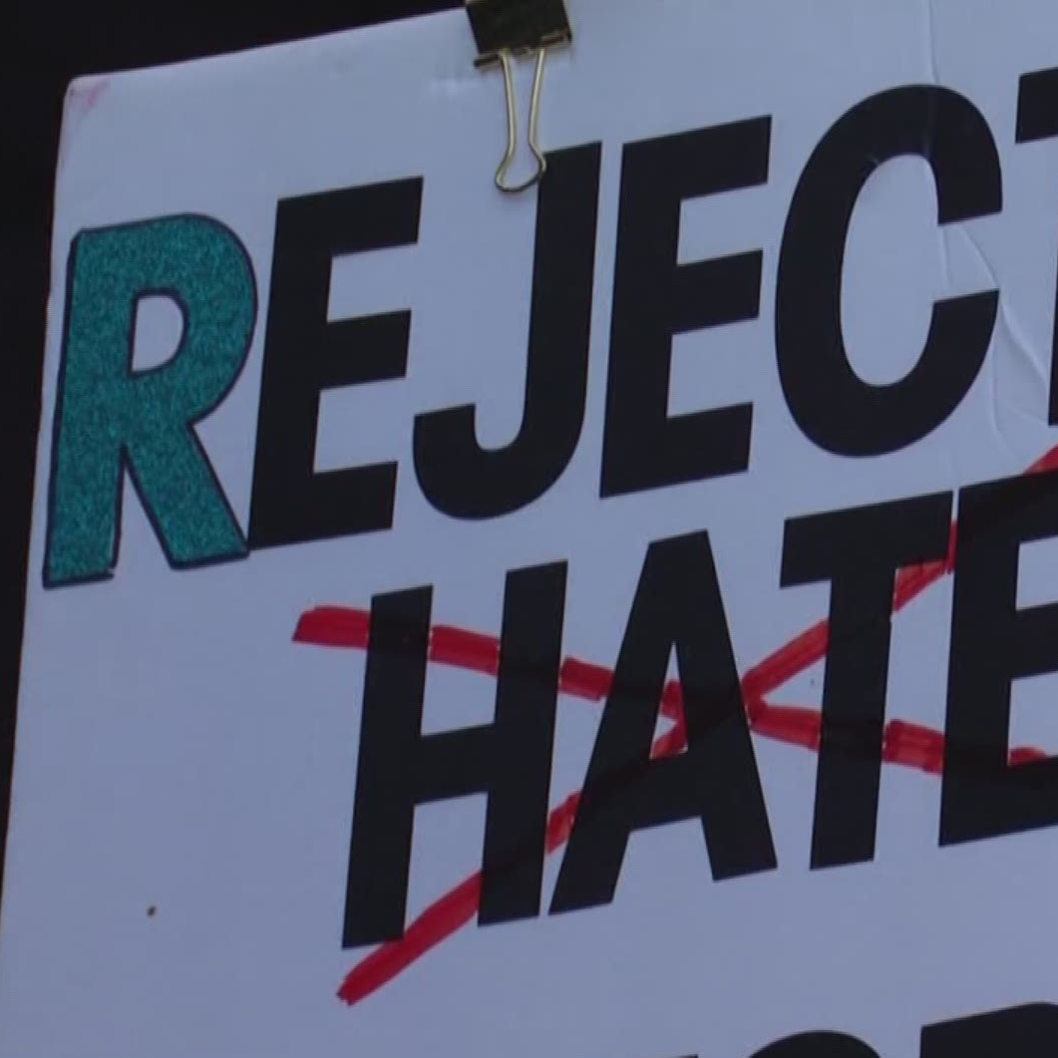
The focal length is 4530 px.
Query: What's the camera's distance to the word reject?
Result: 4.2 ft
Query: Checking: how far is the metal clip handle at column 518, row 123 from my camera right now?
Result: 4.2 ft
